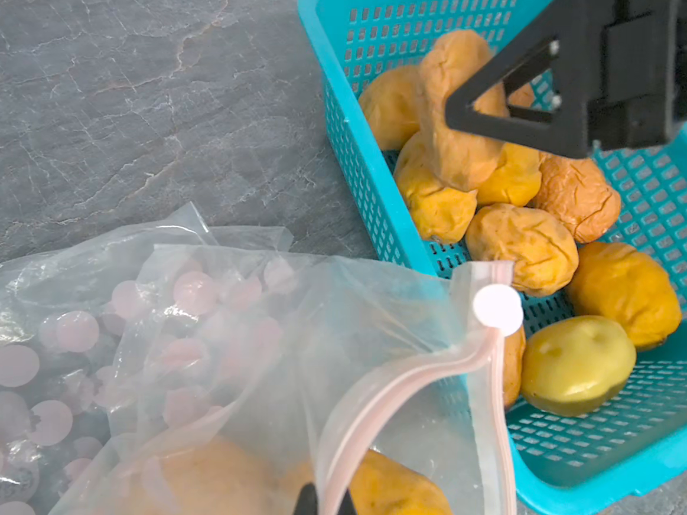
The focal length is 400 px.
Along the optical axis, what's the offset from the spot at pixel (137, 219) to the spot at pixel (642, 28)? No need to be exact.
-5in

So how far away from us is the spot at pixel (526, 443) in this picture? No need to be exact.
10in

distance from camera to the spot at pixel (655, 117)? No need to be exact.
7in

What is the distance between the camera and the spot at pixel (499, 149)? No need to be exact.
10in

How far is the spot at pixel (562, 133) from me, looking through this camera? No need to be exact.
8in

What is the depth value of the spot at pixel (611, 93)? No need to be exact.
7in

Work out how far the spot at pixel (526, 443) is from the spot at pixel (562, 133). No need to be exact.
7in

